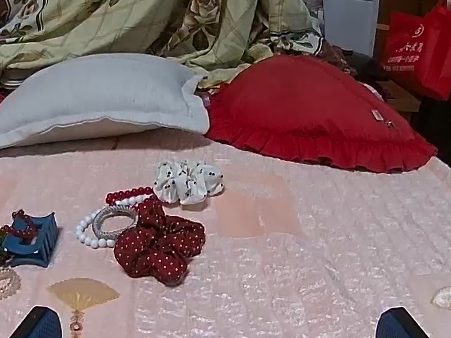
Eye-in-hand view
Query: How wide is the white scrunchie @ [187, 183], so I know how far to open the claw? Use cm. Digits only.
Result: 8.7
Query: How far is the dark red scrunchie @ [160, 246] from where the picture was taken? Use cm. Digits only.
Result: 37.1
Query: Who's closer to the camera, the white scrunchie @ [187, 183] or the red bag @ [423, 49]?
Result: white scrunchie
